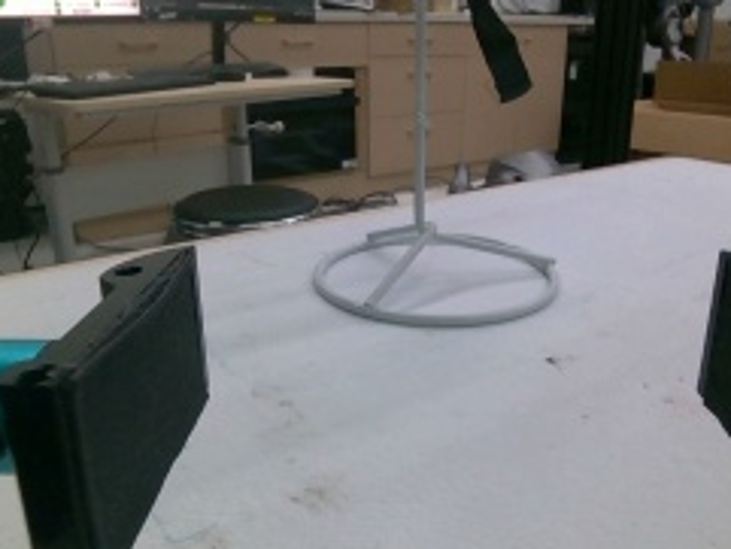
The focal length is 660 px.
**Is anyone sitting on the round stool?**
No, the stool is empty.

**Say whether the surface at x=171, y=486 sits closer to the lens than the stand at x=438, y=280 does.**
yes

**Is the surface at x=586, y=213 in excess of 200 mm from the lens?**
yes

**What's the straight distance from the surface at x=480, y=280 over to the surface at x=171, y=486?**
218 mm

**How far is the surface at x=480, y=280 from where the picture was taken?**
376 mm

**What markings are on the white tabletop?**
Scattered brownish smudges and specks

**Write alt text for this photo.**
A grey metal stand with a round base sits on a white table in a cluttered workspace, seen between two black gripper fingers.

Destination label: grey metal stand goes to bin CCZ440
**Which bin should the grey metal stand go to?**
The grey metal stand should go to bin CCZ440.

